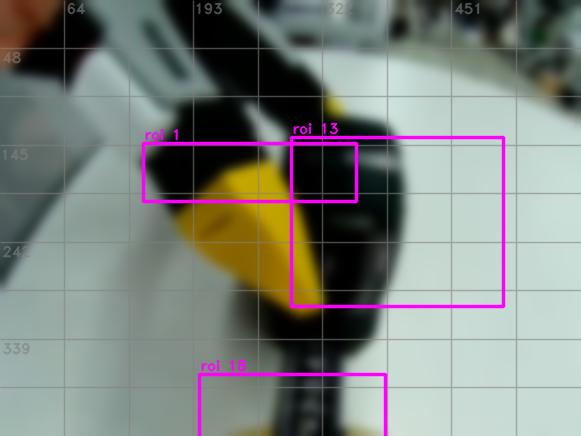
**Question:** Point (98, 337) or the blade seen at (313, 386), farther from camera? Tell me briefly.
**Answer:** Point (98, 337) is deeper.

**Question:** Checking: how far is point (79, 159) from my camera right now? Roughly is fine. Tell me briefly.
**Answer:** 10 inches or so.

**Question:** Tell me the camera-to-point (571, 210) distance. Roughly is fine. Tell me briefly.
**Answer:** About 9 inches from the camera.

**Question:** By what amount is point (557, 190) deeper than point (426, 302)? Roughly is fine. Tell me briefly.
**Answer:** About 3 inches.

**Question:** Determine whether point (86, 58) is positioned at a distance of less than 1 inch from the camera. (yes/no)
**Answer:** No

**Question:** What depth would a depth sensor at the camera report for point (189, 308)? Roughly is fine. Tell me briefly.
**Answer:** I'd estimate 6 inches.

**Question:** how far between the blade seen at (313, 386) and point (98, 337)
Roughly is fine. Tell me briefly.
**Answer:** Looks like 5 inches.

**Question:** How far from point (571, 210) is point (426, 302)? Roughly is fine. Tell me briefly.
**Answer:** About 8 inches, straight-line.

